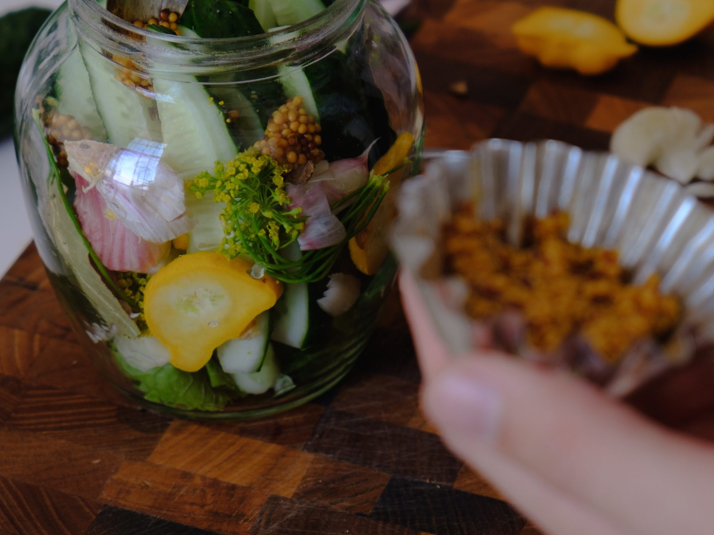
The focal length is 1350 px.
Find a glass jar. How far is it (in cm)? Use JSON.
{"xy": [204, 143], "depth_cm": 35.4}
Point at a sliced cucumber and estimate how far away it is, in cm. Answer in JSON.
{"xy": [121, 102], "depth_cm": 36.2}
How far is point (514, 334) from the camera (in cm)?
30.5
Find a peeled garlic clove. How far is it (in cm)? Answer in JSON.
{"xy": [643, 136], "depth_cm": 49.3}
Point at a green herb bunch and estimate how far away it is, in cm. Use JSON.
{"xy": [275, 216], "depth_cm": 35.3}
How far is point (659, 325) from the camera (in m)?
0.316
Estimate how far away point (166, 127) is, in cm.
35.7
